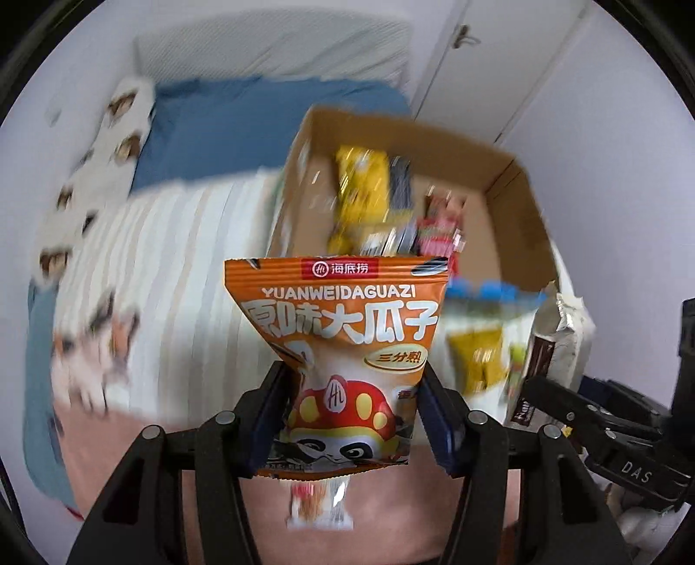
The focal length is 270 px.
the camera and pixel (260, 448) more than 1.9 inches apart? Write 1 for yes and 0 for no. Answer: 1
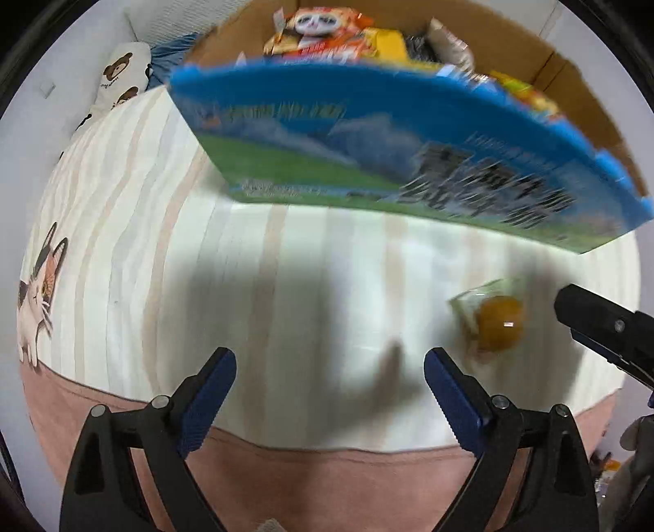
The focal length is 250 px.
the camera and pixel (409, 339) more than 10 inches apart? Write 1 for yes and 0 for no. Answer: 0
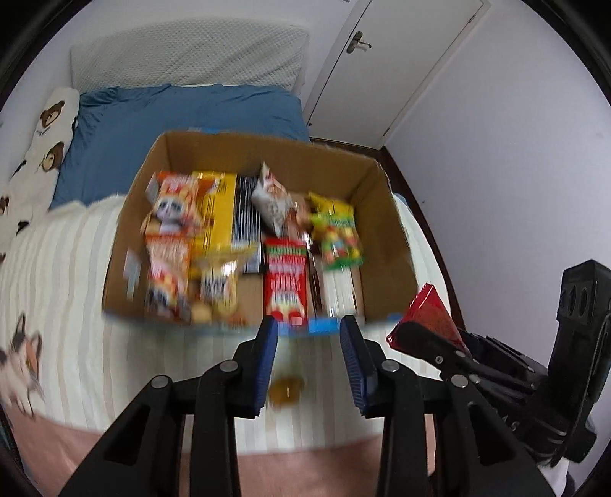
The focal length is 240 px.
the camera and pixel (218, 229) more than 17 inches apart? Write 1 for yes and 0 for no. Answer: 0
